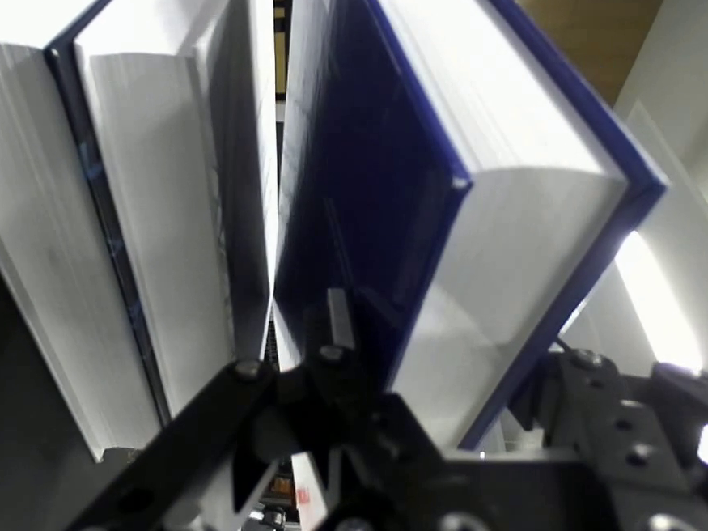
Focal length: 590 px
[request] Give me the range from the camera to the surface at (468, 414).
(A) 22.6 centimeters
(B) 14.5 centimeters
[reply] B
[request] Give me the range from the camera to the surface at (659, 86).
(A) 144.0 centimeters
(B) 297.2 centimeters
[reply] B
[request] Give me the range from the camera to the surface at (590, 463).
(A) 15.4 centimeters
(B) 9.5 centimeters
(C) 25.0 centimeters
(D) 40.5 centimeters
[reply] B
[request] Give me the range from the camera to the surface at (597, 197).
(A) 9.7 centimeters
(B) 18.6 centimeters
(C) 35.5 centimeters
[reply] A
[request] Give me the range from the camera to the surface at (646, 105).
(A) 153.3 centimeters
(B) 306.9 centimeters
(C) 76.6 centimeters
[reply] B
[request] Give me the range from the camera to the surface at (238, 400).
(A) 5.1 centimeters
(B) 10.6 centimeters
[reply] B
